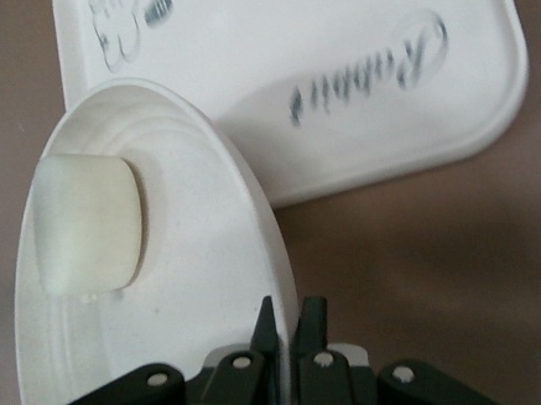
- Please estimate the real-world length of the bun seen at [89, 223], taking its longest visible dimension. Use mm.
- Roughly 67 mm.
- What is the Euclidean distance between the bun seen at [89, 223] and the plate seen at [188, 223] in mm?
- Roughly 46 mm.
